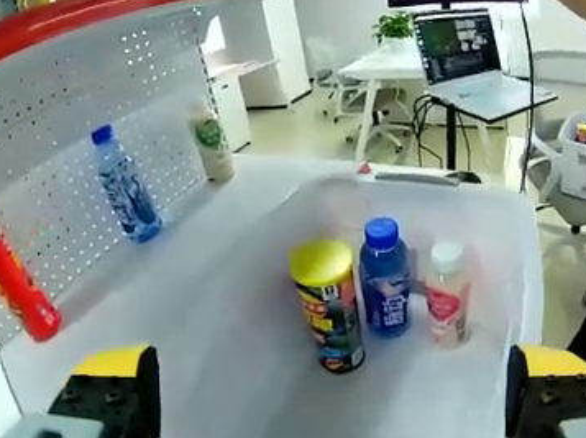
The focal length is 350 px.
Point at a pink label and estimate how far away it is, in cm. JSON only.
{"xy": [447, 292], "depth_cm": 38.9}
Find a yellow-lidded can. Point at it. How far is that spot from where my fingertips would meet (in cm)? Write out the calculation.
Where the fingertips would meet: at (324, 319), depth ≈ 12.4 cm
Yellow-lidded can: at (325, 305), depth ≈ 36.4 cm
Ahead = object depth − fingertip depth = 36.4 − 12.4 = 24.0 cm
Right of the fingertips ≈ -0.4 cm
Down from the fingertips ≈ 8.1 cm
Total distance = √(ahead² + right² + down²) = √(24.0² + (-0.4)² + 8.1²) = 25.3 cm
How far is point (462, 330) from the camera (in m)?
0.431
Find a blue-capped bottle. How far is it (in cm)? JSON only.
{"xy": [384, 276], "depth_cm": 41.0}
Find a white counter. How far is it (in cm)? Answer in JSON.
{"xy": [140, 276], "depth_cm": 45.7}
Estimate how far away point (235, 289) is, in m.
0.358
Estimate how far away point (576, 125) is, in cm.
117.8
